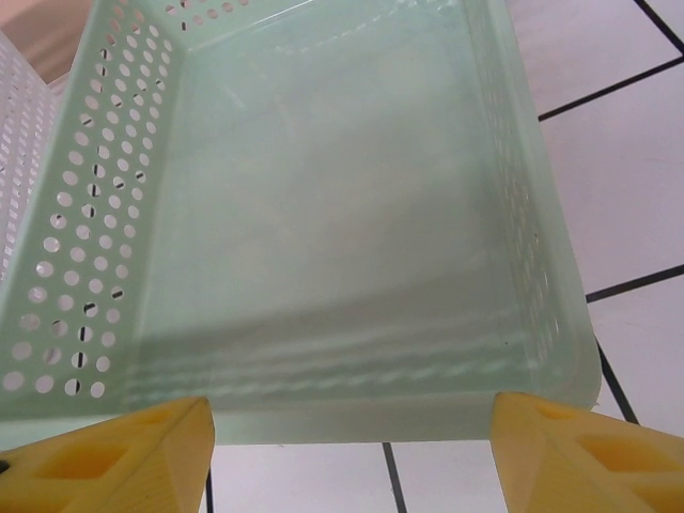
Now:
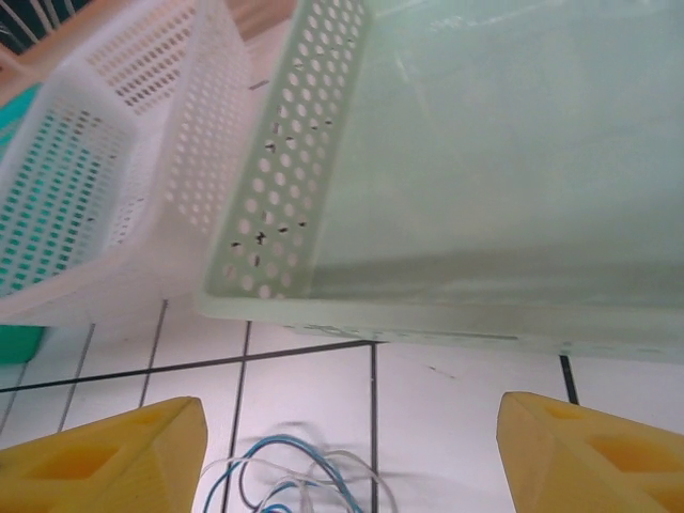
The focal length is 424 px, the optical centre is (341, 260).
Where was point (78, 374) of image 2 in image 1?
out of view
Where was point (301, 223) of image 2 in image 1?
[117, 294]
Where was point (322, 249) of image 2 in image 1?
[147, 318]
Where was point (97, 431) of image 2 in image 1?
on the gripper
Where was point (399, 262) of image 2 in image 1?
[223, 326]
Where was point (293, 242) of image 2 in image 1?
[107, 319]
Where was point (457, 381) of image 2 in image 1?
[286, 449]
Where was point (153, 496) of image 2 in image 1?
on the gripper
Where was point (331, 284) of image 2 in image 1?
[159, 358]
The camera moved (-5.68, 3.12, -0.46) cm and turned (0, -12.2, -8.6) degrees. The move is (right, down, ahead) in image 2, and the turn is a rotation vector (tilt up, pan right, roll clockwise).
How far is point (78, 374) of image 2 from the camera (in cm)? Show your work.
Same point in image 1: out of view, so can't triangulate
Depth by eye ≈ 38.7 cm
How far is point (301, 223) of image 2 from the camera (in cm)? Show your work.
Same point in image 1: (117, 294)
Lens distortion: small
Without the rotation = (117, 294) rotated by (0, 12.2, 8.6) degrees = (220, 267)
Shift in x = 220 − 301 = -81 px
Pixels from centre = 220 − 341 = -121 px
Depth = (focal length × move right − pixels from centre × move ahead) ÷ shift = (424 × (-5.68) − (-121) × (-0.46)) ÷ (-81) = (-2408.32 − 55.66) ÷ (-81) = -2463.98 ÷ (-81) = 30.4 cm
